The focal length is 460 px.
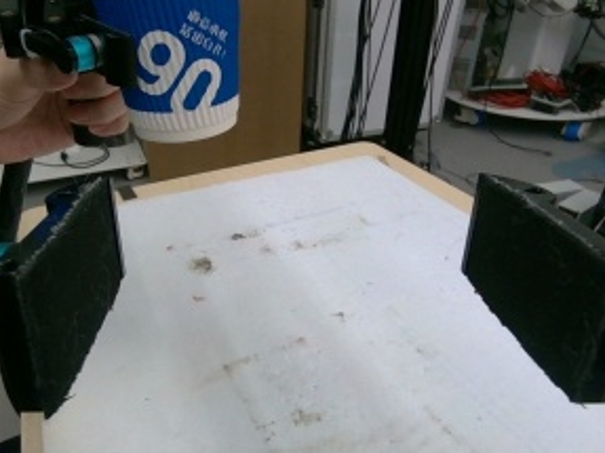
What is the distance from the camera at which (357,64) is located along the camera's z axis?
140.2 cm

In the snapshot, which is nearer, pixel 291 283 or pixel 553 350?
pixel 553 350

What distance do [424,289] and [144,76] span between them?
0.352m

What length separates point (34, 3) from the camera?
22.4 cm

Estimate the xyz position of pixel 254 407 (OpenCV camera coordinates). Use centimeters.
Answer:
(-3.7, 13.5, 33.9)

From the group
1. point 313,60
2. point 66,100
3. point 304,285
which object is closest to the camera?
point 66,100

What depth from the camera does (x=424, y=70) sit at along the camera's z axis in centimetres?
149.0

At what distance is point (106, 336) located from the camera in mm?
390

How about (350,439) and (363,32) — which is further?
(363,32)

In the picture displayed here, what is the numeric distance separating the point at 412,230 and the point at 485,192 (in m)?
0.471

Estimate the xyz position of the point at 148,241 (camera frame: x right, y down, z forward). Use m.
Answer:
(-0.180, 0.017, 0.522)

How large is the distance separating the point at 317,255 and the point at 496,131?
9.071 ft

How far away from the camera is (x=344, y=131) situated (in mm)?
1492

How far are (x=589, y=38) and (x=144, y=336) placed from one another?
150.59 inches

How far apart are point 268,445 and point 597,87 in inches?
136.00

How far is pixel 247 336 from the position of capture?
0.400m

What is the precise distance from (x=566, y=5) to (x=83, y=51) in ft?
10.797

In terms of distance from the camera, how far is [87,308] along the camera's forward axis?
87mm

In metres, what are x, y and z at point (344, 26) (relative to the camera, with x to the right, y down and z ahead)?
(0.181, -0.885, 2.048)

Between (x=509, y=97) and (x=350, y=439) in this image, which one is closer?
(x=350, y=439)

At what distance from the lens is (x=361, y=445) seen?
318mm

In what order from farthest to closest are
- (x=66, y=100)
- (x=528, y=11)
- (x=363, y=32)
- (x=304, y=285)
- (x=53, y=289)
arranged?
(x=528, y=11)
(x=363, y=32)
(x=304, y=285)
(x=66, y=100)
(x=53, y=289)

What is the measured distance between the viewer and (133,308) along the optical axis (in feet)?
1.382
